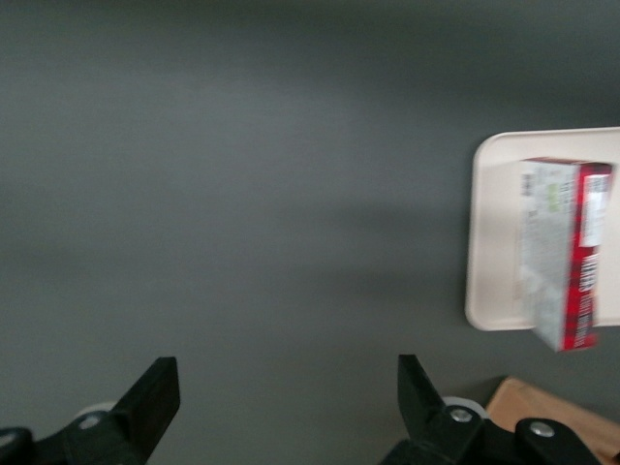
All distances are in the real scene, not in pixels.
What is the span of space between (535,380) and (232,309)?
0.455 meters

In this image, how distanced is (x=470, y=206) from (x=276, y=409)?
0.406 metres

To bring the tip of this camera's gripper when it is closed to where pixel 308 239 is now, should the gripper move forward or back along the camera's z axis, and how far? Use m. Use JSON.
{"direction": "forward", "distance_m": 0.338}

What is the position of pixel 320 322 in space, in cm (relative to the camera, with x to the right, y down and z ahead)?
(1.1, 12.0, 53.2)

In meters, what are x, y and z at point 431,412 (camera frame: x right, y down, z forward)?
(0.035, 0.051, 0.109)

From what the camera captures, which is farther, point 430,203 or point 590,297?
point 430,203

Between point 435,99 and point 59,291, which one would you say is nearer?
point 435,99

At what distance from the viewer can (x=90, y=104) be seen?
46.2 cm

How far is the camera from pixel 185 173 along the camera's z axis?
48.2 cm

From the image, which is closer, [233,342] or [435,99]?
[435,99]

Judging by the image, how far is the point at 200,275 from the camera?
51.6 centimetres

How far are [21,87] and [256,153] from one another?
29.5 cm

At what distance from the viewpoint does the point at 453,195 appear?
0.485 meters

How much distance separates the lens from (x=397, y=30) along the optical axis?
0.437 meters

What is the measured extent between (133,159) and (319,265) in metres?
0.277

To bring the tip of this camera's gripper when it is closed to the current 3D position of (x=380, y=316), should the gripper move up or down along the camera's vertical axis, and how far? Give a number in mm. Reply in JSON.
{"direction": "down", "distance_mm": 58}

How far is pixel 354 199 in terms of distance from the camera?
0.487m

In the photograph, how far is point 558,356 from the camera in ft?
1.777

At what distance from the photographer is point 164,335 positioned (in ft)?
1.772

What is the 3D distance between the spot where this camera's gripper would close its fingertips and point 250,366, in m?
0.419

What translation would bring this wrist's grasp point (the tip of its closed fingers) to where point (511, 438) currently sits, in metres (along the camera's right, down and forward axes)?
(0.065, 0.001, -0.065)

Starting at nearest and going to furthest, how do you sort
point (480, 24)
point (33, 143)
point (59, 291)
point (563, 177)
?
point (563, 177)
point (480, 24)
point (33, 143)
point (59, 291)

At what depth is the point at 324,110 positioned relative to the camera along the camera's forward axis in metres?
0.460

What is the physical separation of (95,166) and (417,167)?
412 millimetres

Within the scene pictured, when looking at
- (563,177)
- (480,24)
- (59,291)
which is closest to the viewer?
(563,177)

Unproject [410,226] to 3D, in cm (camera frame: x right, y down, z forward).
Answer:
(12.9, -1.5, 49.5)

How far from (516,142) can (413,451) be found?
18.77 inches
